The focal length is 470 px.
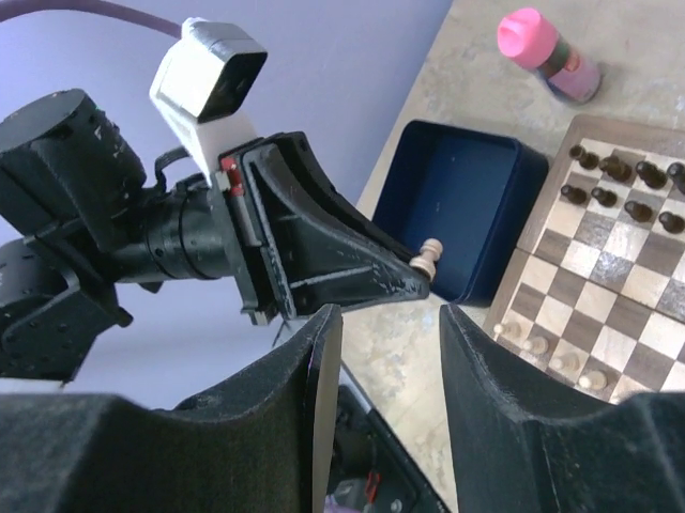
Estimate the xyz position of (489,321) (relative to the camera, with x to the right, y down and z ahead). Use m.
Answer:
(0.155, 0.068, 0.473)

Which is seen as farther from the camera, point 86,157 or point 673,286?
point 673,286

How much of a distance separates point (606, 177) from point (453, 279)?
8.32 inches

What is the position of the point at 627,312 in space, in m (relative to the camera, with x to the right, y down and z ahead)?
(0.239, 0.047, 0.363)

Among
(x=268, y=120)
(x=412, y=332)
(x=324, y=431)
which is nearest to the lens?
(x=324, y=431)

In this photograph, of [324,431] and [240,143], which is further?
[240,143]

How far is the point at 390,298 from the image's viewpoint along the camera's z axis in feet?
0.881

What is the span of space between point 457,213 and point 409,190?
0.272 feet

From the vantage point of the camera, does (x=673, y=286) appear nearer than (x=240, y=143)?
No

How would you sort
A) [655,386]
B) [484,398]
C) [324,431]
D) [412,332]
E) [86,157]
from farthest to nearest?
[412,332] → [655,386] → [86,157] → [324,431] → [484,398]

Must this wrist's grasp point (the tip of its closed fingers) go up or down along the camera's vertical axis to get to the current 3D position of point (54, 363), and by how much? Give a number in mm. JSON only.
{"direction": "down", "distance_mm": 48}

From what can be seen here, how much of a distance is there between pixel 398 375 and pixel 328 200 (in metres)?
0.385

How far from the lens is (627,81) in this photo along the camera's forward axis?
417mm

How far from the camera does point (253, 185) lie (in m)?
0.246

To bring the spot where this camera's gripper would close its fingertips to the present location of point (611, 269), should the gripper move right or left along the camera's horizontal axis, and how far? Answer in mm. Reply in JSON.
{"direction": "right", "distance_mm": 218}

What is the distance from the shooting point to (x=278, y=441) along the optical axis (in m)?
0.067

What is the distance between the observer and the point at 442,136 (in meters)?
0.590

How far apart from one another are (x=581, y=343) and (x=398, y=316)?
0.873ft

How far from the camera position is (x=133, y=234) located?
11.35 inches

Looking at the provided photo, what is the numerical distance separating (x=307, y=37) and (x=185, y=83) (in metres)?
0.425

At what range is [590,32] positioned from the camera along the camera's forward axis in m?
0.456

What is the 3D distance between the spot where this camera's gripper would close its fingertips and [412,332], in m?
0.460

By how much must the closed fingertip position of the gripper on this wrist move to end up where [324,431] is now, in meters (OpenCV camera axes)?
(-0.019, 0.022, -0.044)

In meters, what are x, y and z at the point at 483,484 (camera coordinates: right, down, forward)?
(0.023, 0.037, 0.072)

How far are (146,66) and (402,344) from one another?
44.7 cm

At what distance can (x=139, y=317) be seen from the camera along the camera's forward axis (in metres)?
0.702

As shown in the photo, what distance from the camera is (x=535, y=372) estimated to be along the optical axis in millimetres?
85
